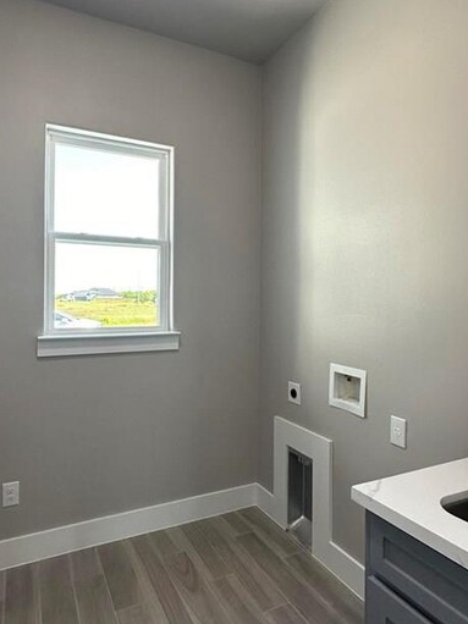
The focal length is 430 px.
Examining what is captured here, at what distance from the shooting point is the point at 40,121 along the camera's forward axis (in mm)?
2286

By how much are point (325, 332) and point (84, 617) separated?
69.7 inches

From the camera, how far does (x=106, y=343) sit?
2.51m

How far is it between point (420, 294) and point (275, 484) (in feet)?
5.31

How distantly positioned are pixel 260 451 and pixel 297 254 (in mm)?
1392

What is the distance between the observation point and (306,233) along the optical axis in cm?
250

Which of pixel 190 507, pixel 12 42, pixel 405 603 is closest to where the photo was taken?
pixel 405 603

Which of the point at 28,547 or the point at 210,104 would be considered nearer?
the point at 28,547

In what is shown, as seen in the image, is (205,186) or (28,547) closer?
(28,547)

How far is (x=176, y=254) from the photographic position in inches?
106

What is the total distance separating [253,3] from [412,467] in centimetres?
249

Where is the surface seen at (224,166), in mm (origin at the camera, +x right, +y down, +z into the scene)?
(-70, -981, 2833)

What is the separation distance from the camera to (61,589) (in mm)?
2128

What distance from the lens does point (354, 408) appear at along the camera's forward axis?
2127 mm

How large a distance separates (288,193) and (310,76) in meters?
0.67

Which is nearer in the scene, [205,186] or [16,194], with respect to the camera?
[16,194]

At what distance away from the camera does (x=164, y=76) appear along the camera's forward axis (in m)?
2.62

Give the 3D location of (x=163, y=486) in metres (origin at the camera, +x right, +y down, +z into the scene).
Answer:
(-0.45, 1.09, 2.70)

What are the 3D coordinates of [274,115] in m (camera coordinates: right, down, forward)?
(0.26, -1.31, 2.80)

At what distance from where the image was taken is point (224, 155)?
2832 millimetres

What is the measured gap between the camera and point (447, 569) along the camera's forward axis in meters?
0.96

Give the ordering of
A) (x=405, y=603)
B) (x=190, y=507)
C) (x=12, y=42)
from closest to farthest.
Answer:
1. (x=405, y=603)
2. (x=12, y=42)
3. (x=190, y=507)

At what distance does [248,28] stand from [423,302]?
6.43 feet
